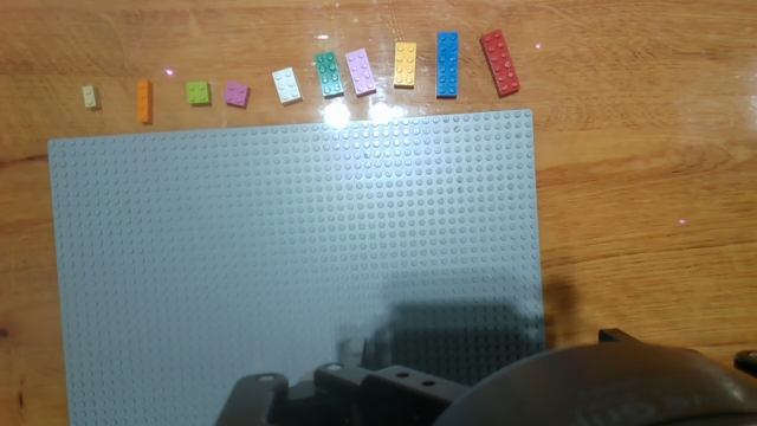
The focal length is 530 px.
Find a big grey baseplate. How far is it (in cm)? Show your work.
Pixel: (296, 237)
Opposite edges: (59, 287), (539, 256)
Size in pixels = sqrt((539 - 59)^2 + (287 - 256)^2) = 481 px
Physical size ≈ 38.4 cm
Depth = focal length * physical size / size in pixels = 530 * 38.4 / 481 = 42.3 cm
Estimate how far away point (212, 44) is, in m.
0.426
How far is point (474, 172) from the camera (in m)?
0.425
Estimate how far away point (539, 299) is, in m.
0.426
